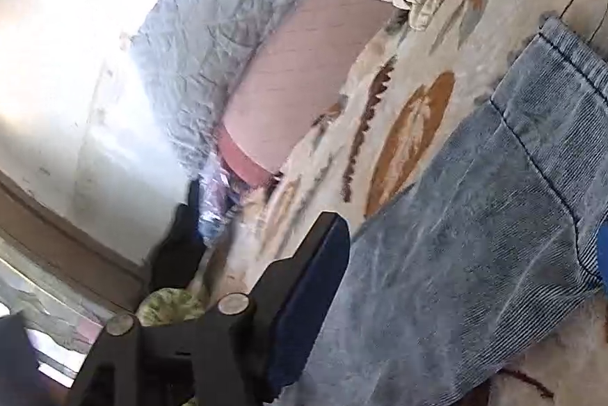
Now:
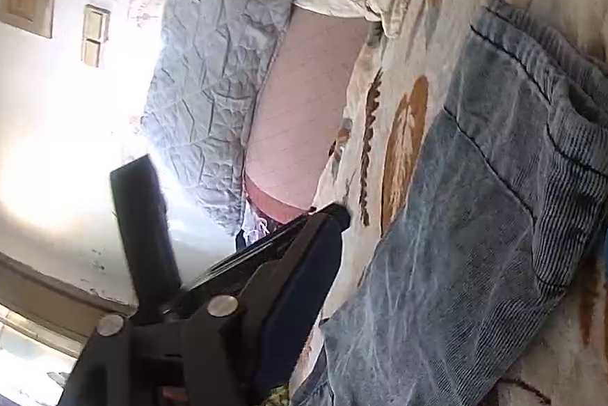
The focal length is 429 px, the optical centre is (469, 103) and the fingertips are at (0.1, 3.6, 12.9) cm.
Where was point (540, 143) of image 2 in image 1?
[602, 149]
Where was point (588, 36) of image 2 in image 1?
out of view
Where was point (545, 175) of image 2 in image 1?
out of view
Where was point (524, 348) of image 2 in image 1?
[544, 336]
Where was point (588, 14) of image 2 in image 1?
out of view
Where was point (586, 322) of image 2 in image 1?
out of view
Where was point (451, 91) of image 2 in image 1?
[503, 88]
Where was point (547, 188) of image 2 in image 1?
out of view
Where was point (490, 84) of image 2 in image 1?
[548, 90]
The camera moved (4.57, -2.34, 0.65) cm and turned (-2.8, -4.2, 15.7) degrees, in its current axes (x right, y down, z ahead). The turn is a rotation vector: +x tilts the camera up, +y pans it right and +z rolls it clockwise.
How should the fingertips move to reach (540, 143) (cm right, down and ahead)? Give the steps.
Match in image 1: (602, 149)
Lens distortion: small
With the camera's turn undone = (602, 149) rotated by (2.8, 4.2, -15.7) degrees = (642, 86)
Disparity in x = 642 - 540 = 102 px
Pixels from centre = 642 - 469 = 173 px
Depth = (focal length · move right - pixels from centre · move ahead) / disparity = (429 · 4.57 - 173 · 0.65) / 102 = (1960.53 - 112.45) / 102 = 1848.08 / 102 = 18.1 cm
Right of the camera = (x - centre x) · depth / focal length = (540 - 469) · 18.1 / 429 = 3.0 cm
Down from the camera = (y - centre y) · depth / focal length = (143 - 103) · 18.1 / 429 = 1.7 cm
Offset = (right, down, depth) - fingertips = (3.0, 1.7, 18.1) - (0.1, 3.6, 12.9) = (2.9, -1.9, 5.2) cm
Between the fingers? no
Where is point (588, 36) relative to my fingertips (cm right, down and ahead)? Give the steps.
Match in image 1: out of view, so can't triangulate
Depth ≈ 17.6 cm
Right of the camera ≈ 5.1 cm
Down from the camera ≈ -2.8 cm
Offset = (right, down, depth) - fingertips = (5.1, -2.8, 17.6) - (0.1, 3.6, 12.9) = (5.0, -6.4, 4.7) cm
Between the fingers? no
